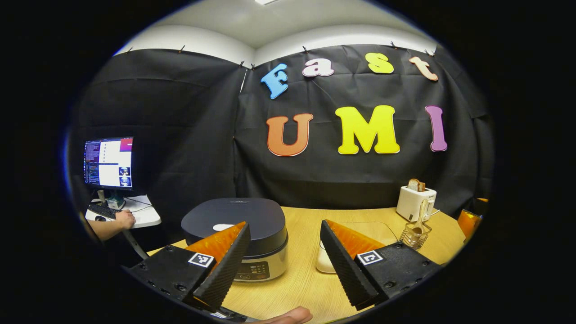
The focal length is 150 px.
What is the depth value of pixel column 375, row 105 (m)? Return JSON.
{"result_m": 0.579}
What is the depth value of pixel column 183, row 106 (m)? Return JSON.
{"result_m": 0.709}
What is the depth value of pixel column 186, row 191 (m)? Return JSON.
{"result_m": 0.760}
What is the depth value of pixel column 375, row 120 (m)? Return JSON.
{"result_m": 0.585}
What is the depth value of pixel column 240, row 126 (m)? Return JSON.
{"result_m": 0.983}
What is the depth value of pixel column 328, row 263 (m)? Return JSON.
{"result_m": 0.228}
